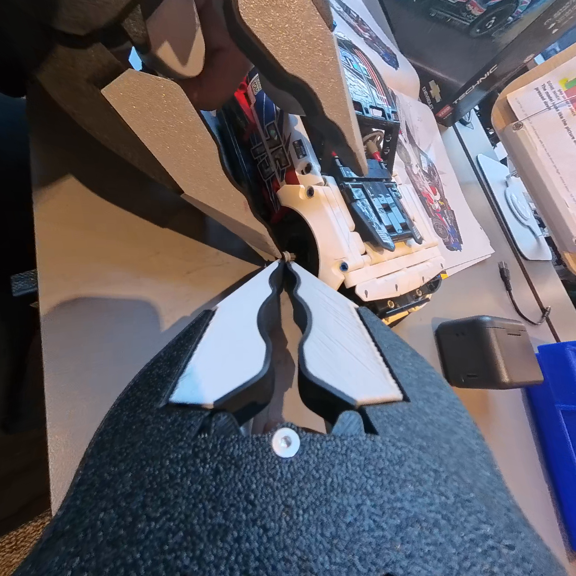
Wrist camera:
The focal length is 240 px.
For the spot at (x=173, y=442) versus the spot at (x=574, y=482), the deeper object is the spot at (x=574, y=482).
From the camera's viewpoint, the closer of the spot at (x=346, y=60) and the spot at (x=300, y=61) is the spot at (x=300, y=61).
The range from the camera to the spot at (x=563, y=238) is 13.8 inches.
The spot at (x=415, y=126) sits 13.3 inches from the camera.
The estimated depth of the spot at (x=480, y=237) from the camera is 13.7 inches.
